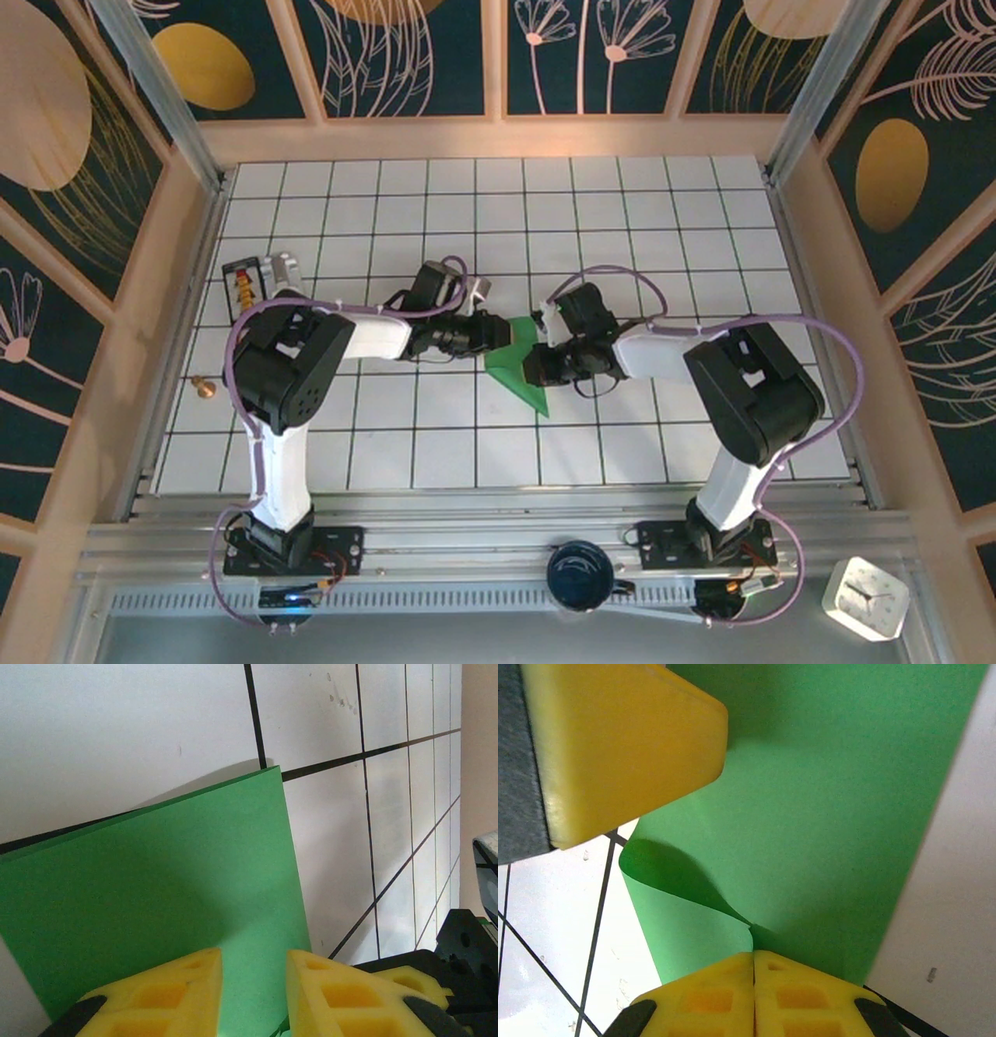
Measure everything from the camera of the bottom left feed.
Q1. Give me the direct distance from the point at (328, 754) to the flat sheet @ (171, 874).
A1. 4.2 inches

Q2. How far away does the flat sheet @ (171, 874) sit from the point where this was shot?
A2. 3.3 inches

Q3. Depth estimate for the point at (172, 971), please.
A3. 3.0 inches

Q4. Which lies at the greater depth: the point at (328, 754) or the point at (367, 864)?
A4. The point at (367, 864)

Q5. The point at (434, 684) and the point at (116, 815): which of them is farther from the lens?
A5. The point at (434, 684)

